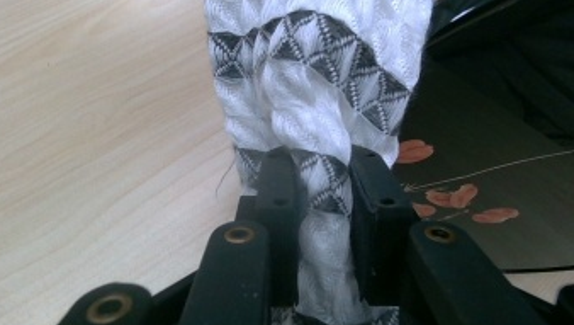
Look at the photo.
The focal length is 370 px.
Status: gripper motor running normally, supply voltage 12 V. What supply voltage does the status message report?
12 V
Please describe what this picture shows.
Black gripper jaws hold a white fabric item with dark patterned bands above a light wood-grain surface, beside a dark panel with reddish-orange petal-like shapes.
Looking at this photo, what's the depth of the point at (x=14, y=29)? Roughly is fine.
I'd estimate 0.25 m.
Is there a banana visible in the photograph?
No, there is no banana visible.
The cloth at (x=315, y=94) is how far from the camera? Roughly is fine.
Maybe 0.09 m.
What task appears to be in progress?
Gripping or handling patterned fabric
